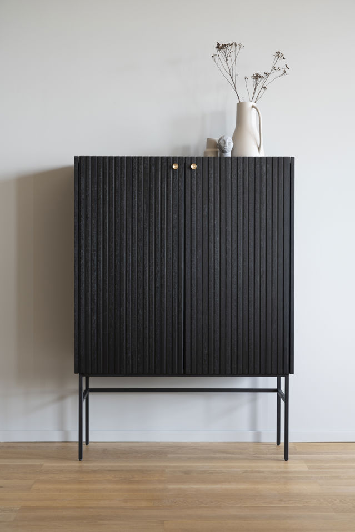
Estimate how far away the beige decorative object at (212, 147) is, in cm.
437.5
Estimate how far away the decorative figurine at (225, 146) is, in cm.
429.3
